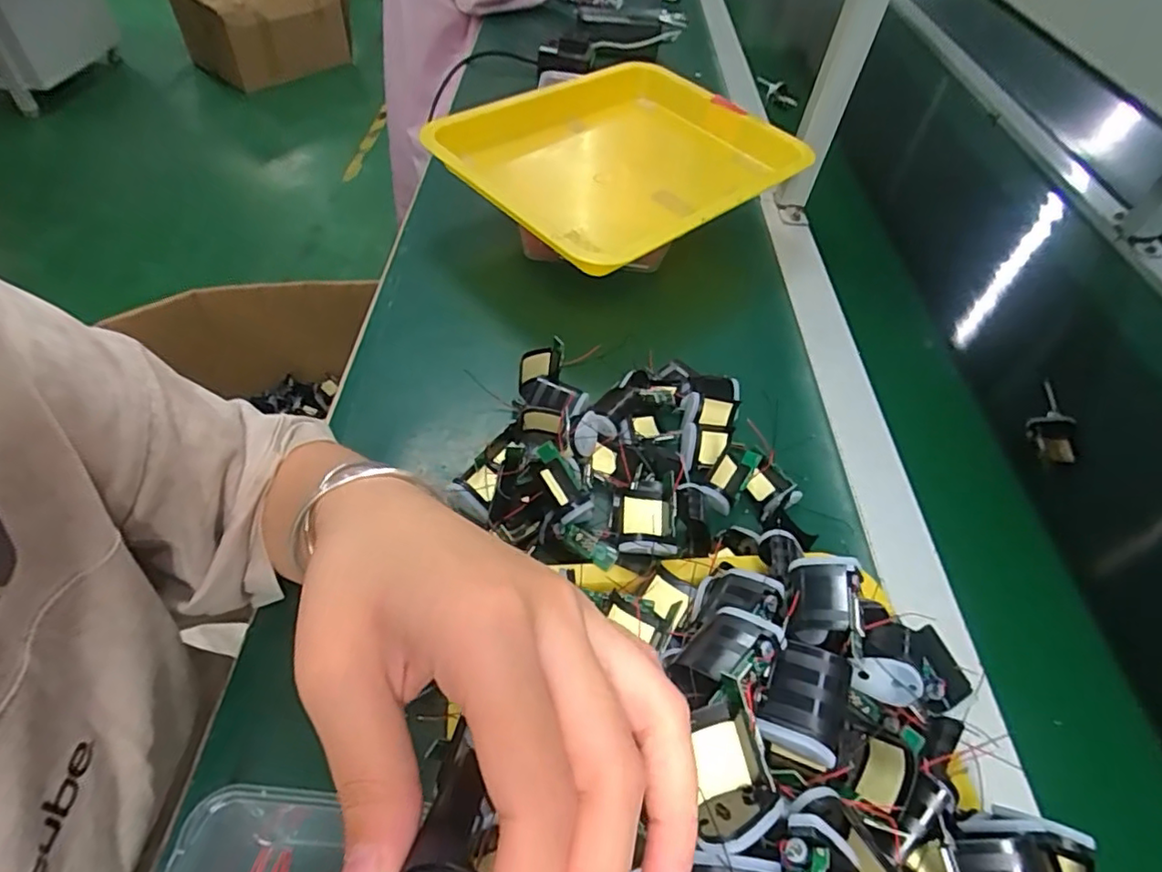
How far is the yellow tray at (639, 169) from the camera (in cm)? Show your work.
Opposite edges: (420, 134), (812, 161)
Actual size ≈ 39.0 cm
Apparent size = √((812 - 420)² + (161 - 134)²) = 393 px
Focal length ≈ 600 px
Distance from the camera = focal length · actual size / apparent size = 600 · 39.0 / 393 = 59.5 cm
